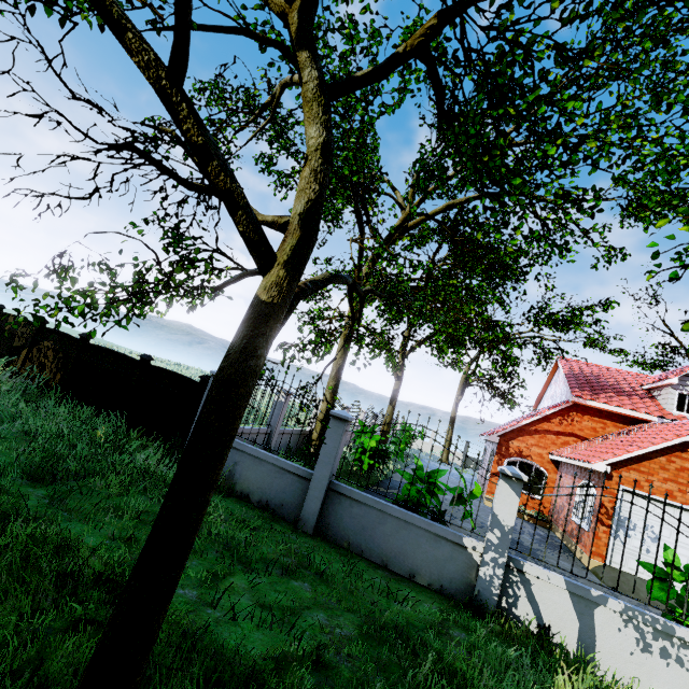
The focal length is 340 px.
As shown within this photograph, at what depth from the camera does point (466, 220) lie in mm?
16469

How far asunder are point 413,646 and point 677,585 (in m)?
12.0

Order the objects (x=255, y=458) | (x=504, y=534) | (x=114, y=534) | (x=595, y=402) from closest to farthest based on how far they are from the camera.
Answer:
(x=114, y=534)
(x=504, y=534)
(x=255, y=458)
(x=595, y=402)

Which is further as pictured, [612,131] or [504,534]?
[504,534]

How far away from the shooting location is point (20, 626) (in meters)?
2.82

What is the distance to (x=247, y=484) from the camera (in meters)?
7.49

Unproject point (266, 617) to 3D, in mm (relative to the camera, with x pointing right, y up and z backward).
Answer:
(-849, -2969, -3748)

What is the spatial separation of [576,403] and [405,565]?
51.2 feet

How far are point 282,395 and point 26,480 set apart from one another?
6.78 meters

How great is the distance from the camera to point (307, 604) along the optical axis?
4336 mm

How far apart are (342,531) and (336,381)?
7.10 metres

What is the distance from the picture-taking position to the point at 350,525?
6.62 meters

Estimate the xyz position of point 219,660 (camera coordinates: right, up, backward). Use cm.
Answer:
(-114, -287, -313)

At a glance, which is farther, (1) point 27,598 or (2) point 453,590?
(2) point 453,590

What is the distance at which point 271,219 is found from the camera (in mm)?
2436

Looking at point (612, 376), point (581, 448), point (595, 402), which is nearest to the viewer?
point (581, 448)

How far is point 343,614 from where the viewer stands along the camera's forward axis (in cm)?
438

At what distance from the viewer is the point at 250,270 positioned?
10.1ft

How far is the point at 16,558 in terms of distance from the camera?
141 inches

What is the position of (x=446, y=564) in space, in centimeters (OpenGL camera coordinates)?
(176, -381, -597)

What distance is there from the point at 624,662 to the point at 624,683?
25 centimetres

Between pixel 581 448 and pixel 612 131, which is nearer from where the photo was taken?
pixel 612 131

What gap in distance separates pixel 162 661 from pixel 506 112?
17.9ft
